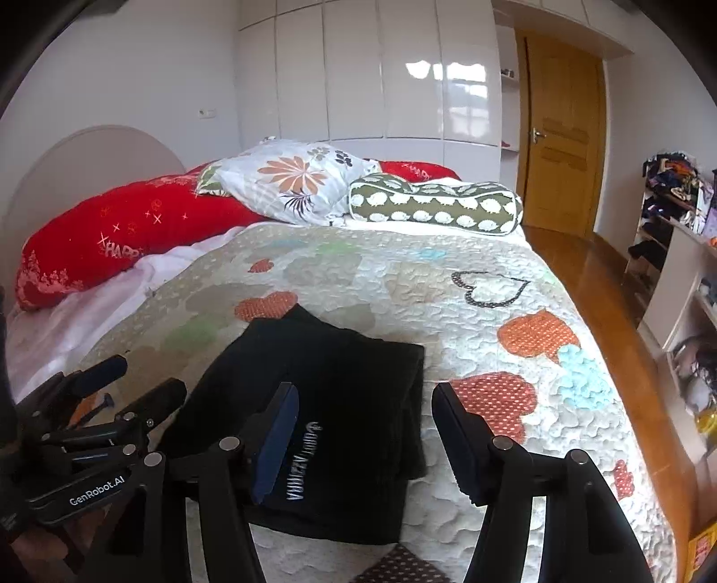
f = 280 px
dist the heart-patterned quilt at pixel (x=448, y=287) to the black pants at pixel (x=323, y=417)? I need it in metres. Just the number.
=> 0.263
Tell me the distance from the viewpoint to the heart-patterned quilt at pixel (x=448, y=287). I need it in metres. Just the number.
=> 0.370
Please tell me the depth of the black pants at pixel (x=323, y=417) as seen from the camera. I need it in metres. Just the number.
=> 0.184
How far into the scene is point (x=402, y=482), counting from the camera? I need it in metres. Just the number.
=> 0.153
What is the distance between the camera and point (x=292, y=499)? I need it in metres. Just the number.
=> 0.136
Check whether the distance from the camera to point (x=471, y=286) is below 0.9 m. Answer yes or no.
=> yes
